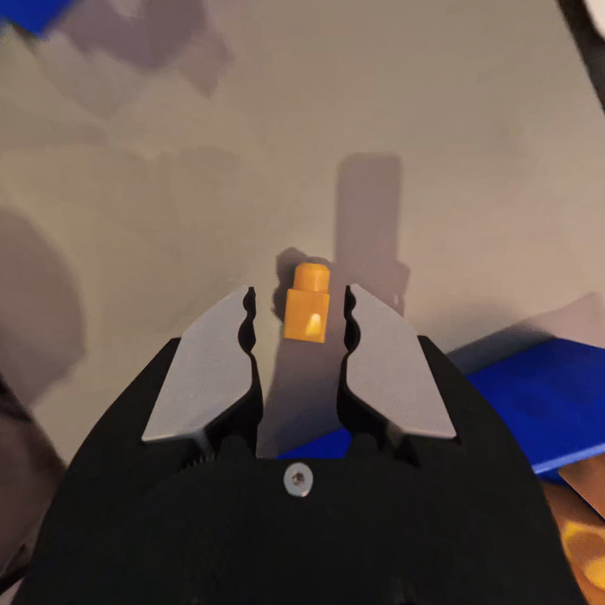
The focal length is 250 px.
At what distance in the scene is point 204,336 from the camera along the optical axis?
9.3 centimetres

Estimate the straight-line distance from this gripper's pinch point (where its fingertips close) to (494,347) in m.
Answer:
0.177

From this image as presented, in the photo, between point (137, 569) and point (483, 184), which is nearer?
point (137, 569)

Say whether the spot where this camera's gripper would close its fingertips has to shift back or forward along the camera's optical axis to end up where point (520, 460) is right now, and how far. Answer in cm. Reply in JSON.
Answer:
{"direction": "back", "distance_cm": 8.8}

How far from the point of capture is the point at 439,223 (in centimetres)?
19.7

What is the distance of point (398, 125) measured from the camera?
18.9 cm

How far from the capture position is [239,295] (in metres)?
0.118

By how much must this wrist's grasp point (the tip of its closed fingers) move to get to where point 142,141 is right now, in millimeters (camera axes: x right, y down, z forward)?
(-134, -130, 70)

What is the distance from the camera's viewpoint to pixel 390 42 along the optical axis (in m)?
0.181

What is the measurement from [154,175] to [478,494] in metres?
0.277

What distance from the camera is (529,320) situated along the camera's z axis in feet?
0.660

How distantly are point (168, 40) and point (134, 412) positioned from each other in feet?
0.907

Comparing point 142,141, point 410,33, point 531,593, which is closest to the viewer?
point 531,593

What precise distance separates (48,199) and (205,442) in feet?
0.988

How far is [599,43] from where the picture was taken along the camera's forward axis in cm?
16.7

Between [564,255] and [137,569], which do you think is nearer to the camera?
[137,569]

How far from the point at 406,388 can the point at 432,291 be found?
15.7cm

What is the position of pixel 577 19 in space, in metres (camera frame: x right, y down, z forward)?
(0.180, -0.185, 0.166)

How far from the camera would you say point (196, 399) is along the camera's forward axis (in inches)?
2.77

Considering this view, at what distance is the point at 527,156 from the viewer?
0.597ft

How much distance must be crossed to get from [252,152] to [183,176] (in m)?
0.064

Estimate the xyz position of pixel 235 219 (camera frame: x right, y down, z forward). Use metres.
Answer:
(-0.057, -0.071, 0.217)

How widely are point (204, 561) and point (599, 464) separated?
0.230m

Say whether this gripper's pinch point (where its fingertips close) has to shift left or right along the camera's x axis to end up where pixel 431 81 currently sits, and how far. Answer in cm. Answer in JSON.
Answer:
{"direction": "right", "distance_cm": 9.4}

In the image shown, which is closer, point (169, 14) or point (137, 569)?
point (137, 569)

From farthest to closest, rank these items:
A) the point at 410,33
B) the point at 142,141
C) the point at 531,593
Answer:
the point at 142,141
the point at 410,33
the point at 531,593

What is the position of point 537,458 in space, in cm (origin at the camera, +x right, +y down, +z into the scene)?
(11.1, 7.3, 11.9)
